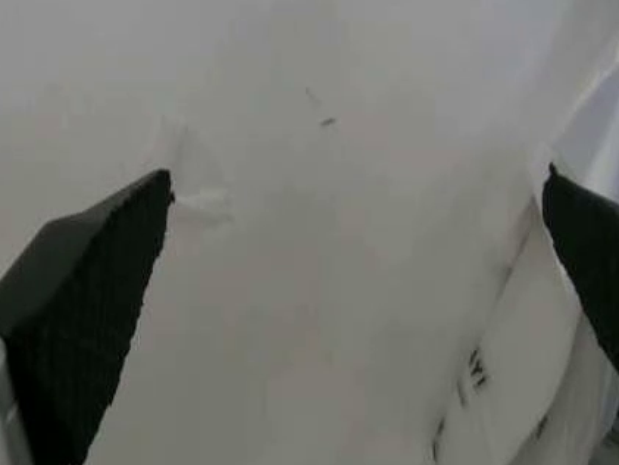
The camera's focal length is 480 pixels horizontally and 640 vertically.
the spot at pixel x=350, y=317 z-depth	43.5 centimetres
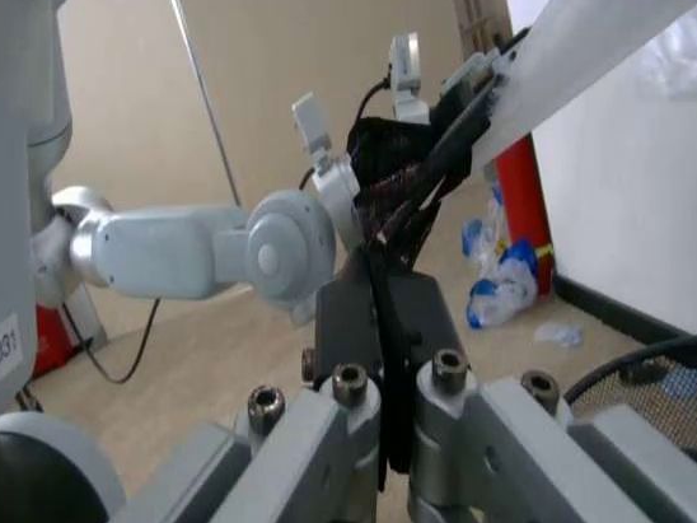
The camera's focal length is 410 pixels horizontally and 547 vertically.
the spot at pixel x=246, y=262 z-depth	42.4 centimetres
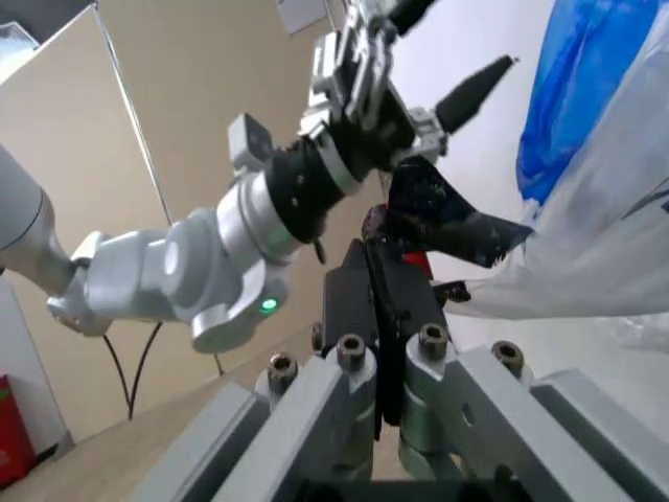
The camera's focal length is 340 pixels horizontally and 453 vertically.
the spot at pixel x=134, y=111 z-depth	207.2 centimetres
